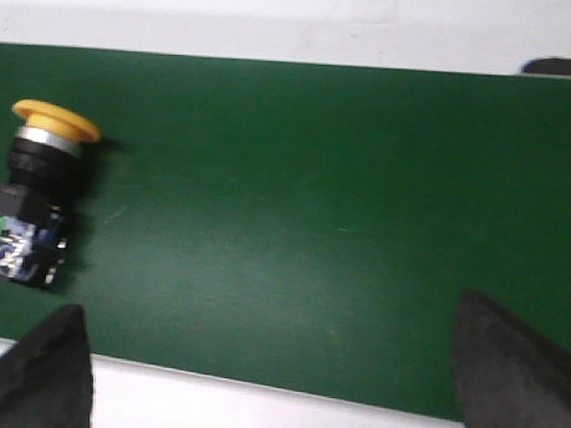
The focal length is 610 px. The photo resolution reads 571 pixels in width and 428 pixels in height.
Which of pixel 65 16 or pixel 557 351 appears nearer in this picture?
pixel 557 351

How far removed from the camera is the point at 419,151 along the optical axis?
275 mm

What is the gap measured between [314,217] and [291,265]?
0.024 meters

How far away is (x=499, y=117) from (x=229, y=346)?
0.509 ft

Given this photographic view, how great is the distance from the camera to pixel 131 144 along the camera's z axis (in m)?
0.292

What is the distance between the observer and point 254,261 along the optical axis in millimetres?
268

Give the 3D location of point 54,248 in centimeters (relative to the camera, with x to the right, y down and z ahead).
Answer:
(-10.5, 1.5, 27.7)

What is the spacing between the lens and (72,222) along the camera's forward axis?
0.931ft

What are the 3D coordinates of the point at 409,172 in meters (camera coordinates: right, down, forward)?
(0.055, -0.019, 0.273)

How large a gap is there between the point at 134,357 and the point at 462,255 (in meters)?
0.143

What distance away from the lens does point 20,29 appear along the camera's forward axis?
41.0 cm

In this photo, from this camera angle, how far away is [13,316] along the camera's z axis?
0.893ft

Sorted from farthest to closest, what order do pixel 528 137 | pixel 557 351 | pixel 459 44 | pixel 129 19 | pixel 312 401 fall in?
1. pixel 129 19
2. pixel 459 44
3. pixel 312 401
4. pixel 528 137
5. pixel 557 351

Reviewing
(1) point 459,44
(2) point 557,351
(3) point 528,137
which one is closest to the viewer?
(2) point 557,351

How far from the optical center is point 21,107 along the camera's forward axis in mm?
272

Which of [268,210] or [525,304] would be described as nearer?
[525,304]

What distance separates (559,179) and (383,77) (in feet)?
0.290

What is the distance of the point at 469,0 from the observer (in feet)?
1.228

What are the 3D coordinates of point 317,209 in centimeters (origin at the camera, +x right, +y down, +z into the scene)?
(1.4, -0.2, 27.2)

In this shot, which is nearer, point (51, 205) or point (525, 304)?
point (525, 304)

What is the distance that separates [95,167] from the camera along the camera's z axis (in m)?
0.291

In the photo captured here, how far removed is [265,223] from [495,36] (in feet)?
0.638
